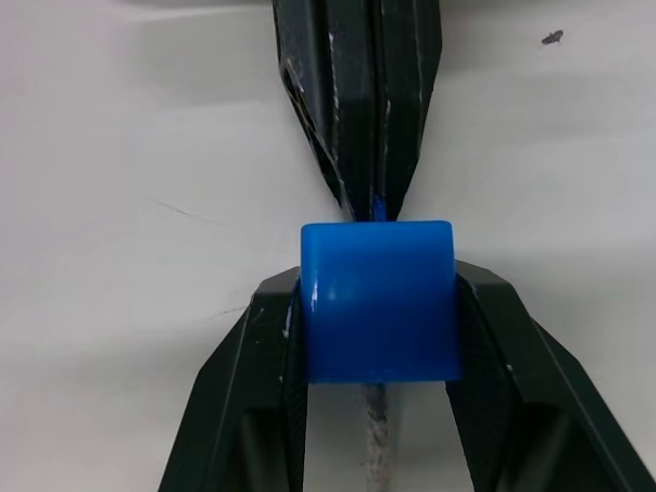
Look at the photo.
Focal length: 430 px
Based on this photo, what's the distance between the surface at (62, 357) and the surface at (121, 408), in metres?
~0.018 m
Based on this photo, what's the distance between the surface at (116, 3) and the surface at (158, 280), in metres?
~0.076 m
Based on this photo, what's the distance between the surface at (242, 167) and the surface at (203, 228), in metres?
~0.018 m
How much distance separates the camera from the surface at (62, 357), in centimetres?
~9.4 cm
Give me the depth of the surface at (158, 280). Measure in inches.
~3.9 in
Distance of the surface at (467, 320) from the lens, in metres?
~0.072 m
